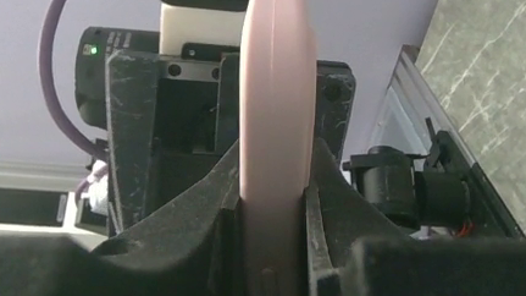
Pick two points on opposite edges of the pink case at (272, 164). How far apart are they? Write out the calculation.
Actual size ≈ 1.3 cm
Opposite edges: (241, 164), (309, 166)
Size in the image = √((309 - 241)² + (166 - 164)²) = 68 px
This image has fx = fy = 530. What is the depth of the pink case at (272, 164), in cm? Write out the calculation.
Depth = focal length · actual size / size in the image = 530 · 1.3 / 68 = 10.1 cm
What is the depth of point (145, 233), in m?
0.079
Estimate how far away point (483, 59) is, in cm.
63.2
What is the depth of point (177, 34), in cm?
24.8
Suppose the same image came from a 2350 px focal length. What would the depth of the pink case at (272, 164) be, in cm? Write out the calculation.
Depth = focal length · actual size / size in the image = 2350 · 1.3 / 68 = 44.9 cm
